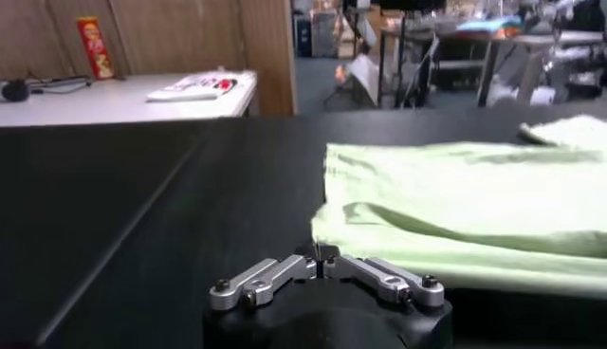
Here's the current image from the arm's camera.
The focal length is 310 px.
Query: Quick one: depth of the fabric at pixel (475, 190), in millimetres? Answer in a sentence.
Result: That's 369 millimeters.
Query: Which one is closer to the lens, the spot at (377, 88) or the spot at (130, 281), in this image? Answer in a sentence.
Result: Pretty sure it's the spot at (130, 281).
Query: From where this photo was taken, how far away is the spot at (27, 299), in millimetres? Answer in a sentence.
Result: It's about 264 millimeters away.
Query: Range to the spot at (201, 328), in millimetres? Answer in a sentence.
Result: That's 233 millimeters.
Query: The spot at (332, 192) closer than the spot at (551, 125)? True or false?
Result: True.
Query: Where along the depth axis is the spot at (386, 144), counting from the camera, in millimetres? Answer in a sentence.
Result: The camera is 514 millimeters from the spot at (386, 144).
